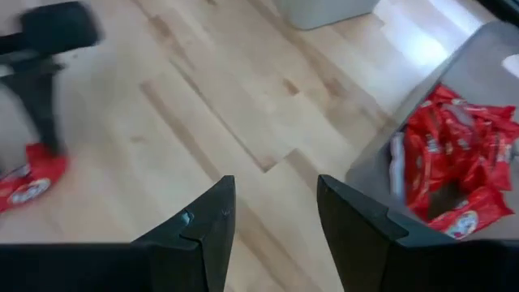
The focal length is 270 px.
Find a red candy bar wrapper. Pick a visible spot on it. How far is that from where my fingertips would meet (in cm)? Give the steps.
Where the fingertips would meet: at (283, 190), depth ~ 10.9 cm
Red candy bar wrapper: at (482, 209), depth ~ 23.1 cm
Forward = object depth - fingertip depth = 23.1 - 10.9 = 12.2 cm
Right of the fingertips ~ 18.7 cm
Down from the fingertips ~ 3.9 cm
Total distance = sqrt(forward**2 + right**2 + down**2) = sqrt(12.2**2 + 18.7**2 + 3.9**2) = 22.7 cm
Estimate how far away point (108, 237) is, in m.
0.234
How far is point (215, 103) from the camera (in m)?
0.276
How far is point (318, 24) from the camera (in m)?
0.302
